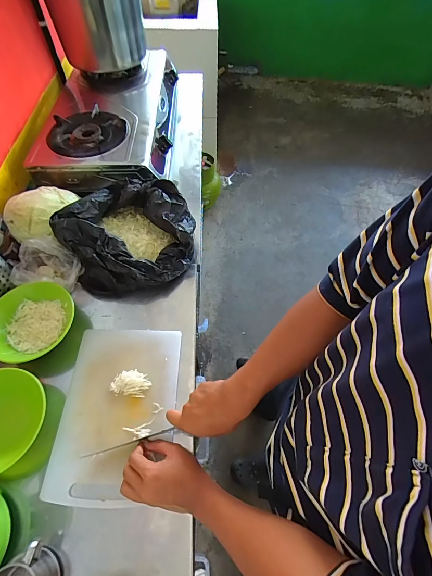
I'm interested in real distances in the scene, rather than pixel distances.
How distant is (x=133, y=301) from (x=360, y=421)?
0.54m

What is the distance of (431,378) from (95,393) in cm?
53.3

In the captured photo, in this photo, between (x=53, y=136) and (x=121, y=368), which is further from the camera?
(x=53, y=136)

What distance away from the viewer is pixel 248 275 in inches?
64.25

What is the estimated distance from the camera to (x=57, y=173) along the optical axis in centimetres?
78.0

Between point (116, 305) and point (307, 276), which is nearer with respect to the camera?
point (116, 305)

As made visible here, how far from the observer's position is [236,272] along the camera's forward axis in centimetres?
164.4

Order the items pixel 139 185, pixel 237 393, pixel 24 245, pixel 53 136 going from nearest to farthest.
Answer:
pixel 237 393
pixel 24 245
pixel 139 185
pixel 53 136

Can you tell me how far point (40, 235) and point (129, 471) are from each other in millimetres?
512

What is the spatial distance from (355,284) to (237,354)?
1103 millimetres

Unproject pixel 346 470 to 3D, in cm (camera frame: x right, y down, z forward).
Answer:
(13.1, 18.2, 29.5)

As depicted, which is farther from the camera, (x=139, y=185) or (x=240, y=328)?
(x=240, y=328)

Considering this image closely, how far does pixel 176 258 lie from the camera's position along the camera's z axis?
0.70 meters

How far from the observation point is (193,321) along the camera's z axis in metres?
0.65

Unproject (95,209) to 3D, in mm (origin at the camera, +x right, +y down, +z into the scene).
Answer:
(-280, -182, 687)

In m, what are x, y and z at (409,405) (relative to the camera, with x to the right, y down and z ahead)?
(0.151, 0.091, 0.231)

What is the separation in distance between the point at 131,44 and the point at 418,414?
1.16 m

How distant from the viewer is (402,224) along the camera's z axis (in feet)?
0.97

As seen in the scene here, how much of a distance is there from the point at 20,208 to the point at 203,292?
3.254 ft

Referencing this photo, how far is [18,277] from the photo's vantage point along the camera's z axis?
616 millimetres

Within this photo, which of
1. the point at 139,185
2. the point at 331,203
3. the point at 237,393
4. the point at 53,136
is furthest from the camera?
the point at 331,203

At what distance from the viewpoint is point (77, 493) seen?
1.595 feet

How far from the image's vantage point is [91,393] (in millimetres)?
560
